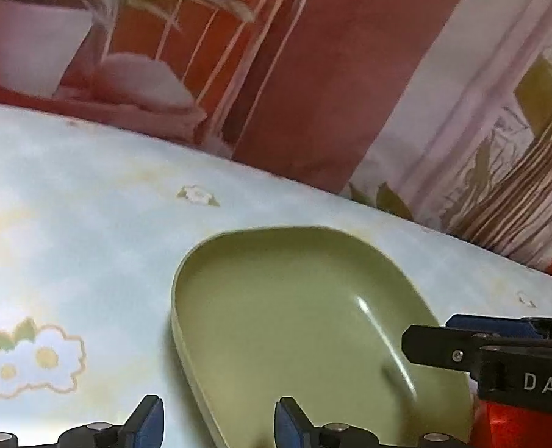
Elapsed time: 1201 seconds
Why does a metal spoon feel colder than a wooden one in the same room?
Metal conducts heat away from your hand faster than wood does.
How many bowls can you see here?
Just one
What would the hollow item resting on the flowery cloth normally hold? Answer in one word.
Food
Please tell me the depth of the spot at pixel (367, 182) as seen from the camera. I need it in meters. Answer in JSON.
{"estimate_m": 0.447}
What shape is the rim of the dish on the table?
Square with rounded corners
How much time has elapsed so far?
1201 seconds
